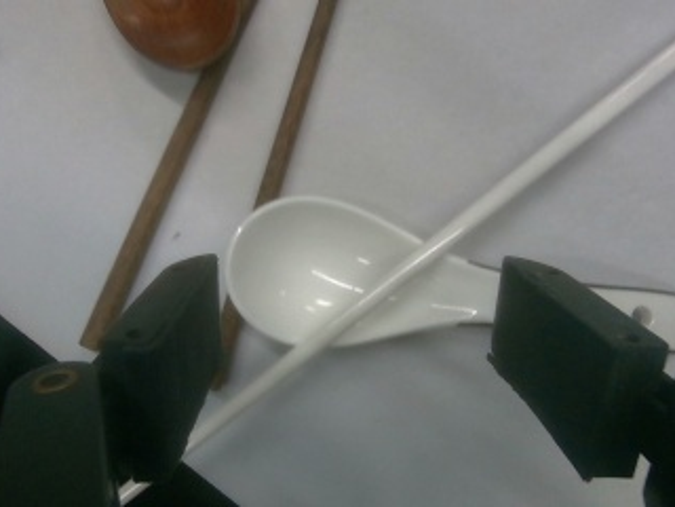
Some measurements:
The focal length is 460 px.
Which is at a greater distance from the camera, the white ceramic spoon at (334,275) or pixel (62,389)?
The white ceramic spoon at (334,275).
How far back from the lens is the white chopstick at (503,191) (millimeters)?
145 mm.
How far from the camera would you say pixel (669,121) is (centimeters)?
14.5 cm.
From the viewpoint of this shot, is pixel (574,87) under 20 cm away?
Yes.
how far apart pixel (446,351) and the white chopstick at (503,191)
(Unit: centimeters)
5.3 cm.
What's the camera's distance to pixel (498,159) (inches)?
5.8 in.
